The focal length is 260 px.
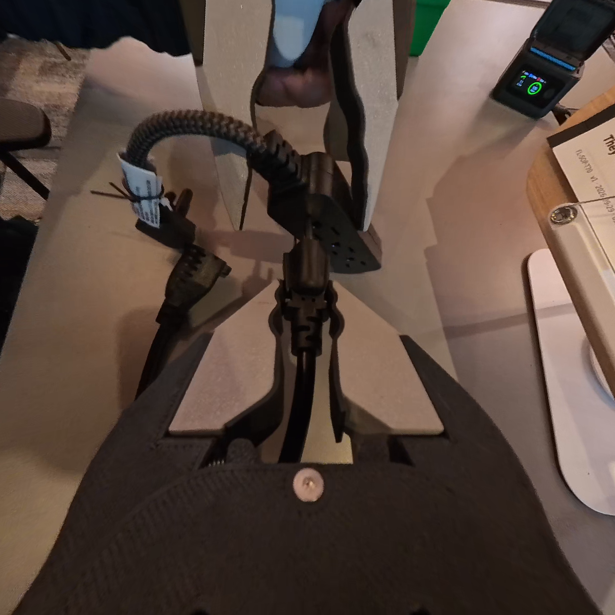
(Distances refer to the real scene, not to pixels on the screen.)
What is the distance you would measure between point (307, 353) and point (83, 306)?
0.19 meters

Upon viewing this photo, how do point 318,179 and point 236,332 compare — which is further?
point 318,179

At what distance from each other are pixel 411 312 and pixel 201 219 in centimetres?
20.6

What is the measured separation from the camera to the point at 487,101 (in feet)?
1.13

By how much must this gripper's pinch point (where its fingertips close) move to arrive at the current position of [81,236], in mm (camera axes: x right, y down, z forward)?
(-187, -45, 62)

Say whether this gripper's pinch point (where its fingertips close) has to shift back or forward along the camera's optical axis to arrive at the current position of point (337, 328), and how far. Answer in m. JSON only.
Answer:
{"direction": "back", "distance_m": 0.048}

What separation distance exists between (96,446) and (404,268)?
272 mm

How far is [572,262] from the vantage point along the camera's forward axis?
152 millimetres

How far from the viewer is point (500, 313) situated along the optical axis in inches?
9.39

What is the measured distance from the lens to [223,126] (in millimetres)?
101

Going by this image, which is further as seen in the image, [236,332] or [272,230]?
[272,230]

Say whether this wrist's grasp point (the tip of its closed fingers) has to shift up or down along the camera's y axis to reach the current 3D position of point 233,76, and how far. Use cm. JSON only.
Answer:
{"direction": "up", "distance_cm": 8.1}

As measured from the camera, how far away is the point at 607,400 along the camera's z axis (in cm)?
21.8

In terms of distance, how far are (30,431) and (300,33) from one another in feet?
0.93

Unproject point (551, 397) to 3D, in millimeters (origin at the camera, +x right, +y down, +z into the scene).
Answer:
(201, 75, 213)

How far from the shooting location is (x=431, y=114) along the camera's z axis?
0.32m

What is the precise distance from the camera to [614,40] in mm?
462

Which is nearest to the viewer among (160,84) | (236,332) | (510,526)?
(510,526)

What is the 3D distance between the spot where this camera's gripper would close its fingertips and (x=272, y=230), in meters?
0.11

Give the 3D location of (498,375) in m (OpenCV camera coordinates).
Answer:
(0.161, 0.057, 0.218)

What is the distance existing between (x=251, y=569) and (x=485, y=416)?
0.203 feet

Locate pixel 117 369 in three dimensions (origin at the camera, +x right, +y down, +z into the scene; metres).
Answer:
(-0.136, 0.044, 0.185)

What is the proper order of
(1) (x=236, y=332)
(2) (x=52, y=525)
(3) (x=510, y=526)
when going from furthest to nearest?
(2) (x=52, y=525) → (1) (x=236, y=332) → (3) (x=510, y=526)

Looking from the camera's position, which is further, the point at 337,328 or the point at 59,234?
the point at 59,234

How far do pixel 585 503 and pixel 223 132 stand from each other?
329 millimetres

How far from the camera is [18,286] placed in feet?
0.94

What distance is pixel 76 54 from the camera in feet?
4.34
